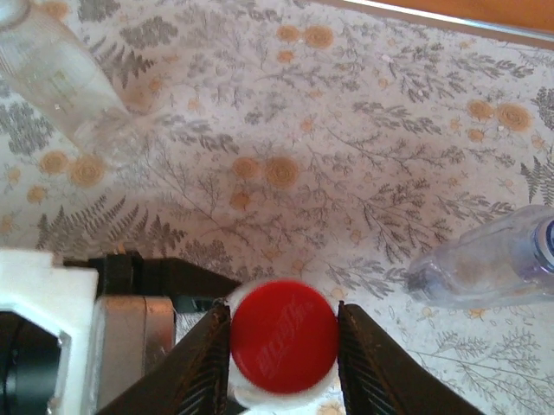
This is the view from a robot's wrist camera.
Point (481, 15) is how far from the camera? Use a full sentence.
The camera is separated from point (481, 15) by 47.0cm.
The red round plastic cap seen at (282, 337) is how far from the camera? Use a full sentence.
The camera is separated from the red round plastic cap seen at (282, 337) by 9.0cm.
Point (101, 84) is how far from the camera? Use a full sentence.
The camera is separated from point (101, 84) by 28.3cm.
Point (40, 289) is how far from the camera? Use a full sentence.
The camera is separated from point (40, 289) by 10.5cm.
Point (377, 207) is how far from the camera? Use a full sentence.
The camera is separated from point (377, 207) by 36.3cm.
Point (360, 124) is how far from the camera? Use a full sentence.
The camera is separated from point (360, 124) by 39.7cm.
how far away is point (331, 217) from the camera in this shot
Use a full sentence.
Relative to the camera, point (331, 217) sits at a depth of 35.8cm.
